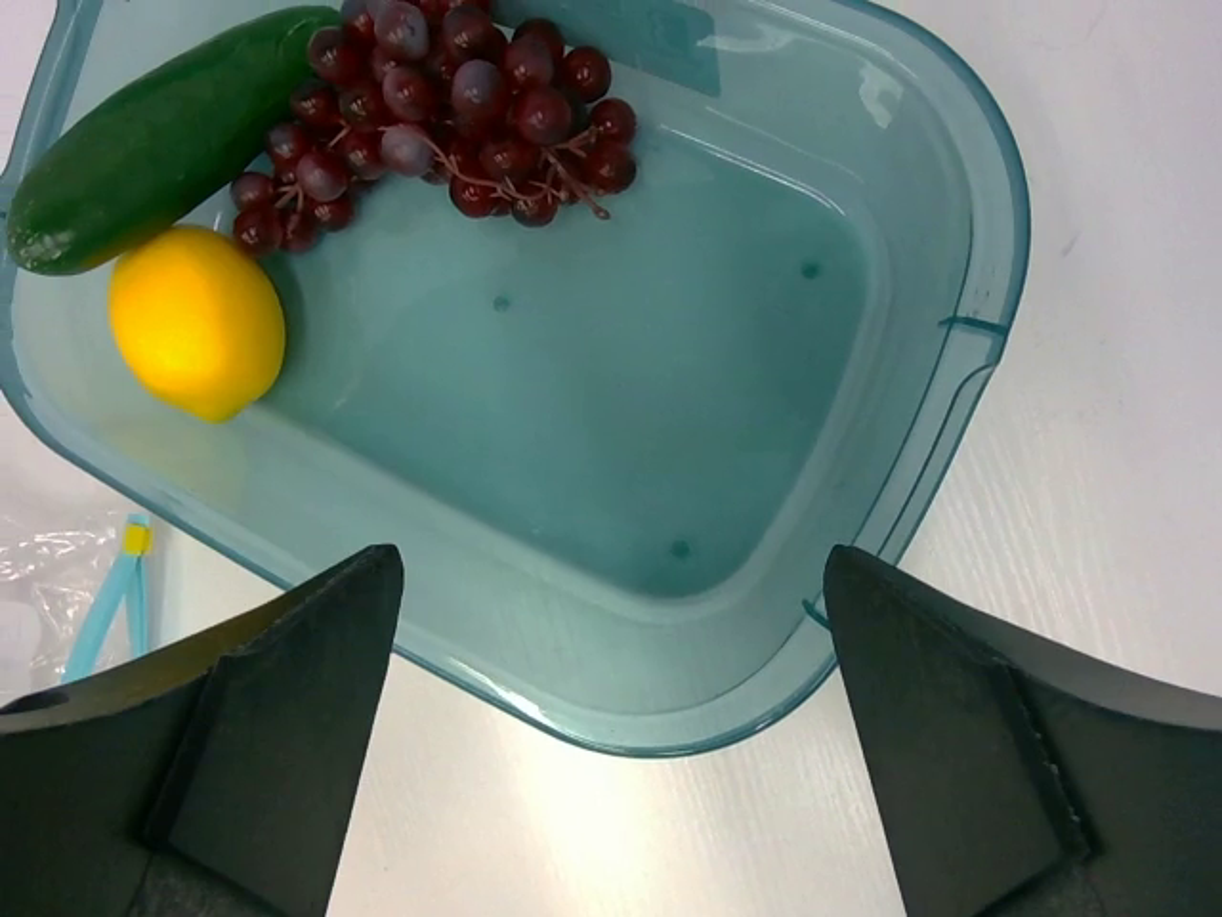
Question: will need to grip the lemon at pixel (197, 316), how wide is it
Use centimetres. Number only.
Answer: 6.7

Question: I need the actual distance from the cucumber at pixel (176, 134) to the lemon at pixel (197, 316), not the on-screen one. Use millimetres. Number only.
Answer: 71

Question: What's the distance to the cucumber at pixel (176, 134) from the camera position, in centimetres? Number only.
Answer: 29.6

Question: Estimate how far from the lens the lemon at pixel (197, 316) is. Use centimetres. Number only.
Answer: 30.6

